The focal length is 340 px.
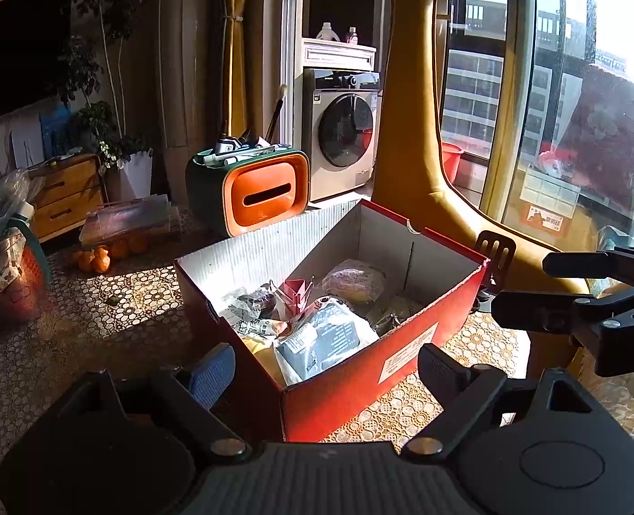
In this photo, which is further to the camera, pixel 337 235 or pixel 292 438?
pixel 337 235

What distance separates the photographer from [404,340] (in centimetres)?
27.5

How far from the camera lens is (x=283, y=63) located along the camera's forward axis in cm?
151.3

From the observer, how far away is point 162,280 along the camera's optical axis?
1.612 ft

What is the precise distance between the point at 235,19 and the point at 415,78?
1194mm

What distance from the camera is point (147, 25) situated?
1341 millimetres

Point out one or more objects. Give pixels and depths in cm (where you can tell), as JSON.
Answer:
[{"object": "pink clip", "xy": [297, 292], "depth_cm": 40.5}, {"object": "red basket", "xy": [7, 269]}, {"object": "red cardboard box", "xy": [367, 368], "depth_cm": 25.4}, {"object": "bagged bun", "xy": [353, 278], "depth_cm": 41.7}, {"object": "blue-grey packet", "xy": [326, 341], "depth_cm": 31.5}]

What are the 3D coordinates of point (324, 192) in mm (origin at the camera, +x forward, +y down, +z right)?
(2113, -414, 46)

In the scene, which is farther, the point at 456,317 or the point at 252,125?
the point at 252,125

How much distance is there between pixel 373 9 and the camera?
183.6 centimetres

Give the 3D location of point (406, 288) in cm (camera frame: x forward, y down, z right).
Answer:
(46.7, 4.4, 12.7)

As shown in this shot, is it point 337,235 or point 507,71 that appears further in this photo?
point 507,71

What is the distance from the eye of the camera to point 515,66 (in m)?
0.815

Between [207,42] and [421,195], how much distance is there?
1.422m

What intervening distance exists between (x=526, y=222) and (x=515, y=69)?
1497mm

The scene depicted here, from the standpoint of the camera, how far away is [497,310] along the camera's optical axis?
0.491ft

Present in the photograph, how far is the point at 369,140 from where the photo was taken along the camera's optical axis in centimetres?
225.4

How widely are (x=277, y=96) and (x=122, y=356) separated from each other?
1577mm
